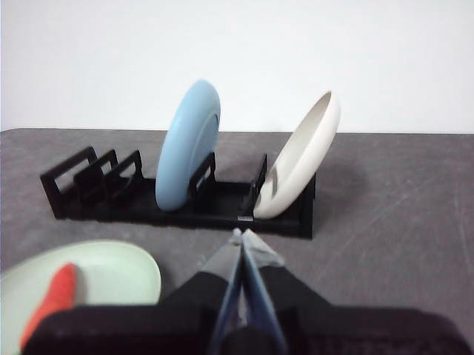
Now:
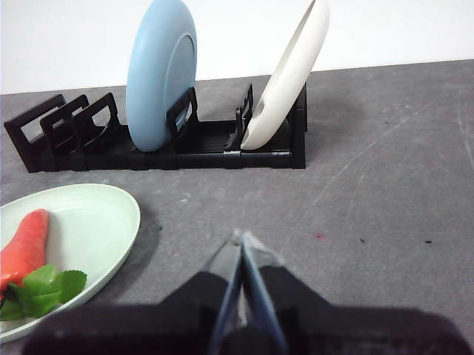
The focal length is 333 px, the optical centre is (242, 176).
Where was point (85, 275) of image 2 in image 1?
hidden
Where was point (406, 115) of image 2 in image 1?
[407, 191]
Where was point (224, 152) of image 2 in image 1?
[238, 218]
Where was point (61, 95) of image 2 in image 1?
[91, 148]
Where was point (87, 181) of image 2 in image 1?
[110, 235]
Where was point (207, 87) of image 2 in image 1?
[223, 140]
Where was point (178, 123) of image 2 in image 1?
[198, 185]
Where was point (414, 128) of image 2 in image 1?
[413, 206]
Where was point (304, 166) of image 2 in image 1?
[310, 238]
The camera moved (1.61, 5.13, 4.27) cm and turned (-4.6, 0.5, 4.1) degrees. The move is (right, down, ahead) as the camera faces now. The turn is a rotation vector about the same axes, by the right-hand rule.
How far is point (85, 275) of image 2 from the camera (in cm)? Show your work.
Same point in image 1: hidden, so can't triangulate
Estimated depth ≈ 27.0 cm
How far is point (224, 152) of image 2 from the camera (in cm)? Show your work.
Same point in image 1: (238, 218)
Lens distortion: small
Corrected for the turn = (238, 218) rotated by (4.6, -0.5, -4.1) degrees = (237, 191)
Shift in y = 191 − 152 = 39 px
Pixels from centre = 191 − 176 = 15 px
Depth = (focal length × move down − pixels from centre × move ahead) ÷ shift = (333 × 5.13 − 15 × 4.27) ÷ 39 = (1708.29 − 64.05) ÷ 39 = 1644.24 ÷ 39 = 42.2 cm
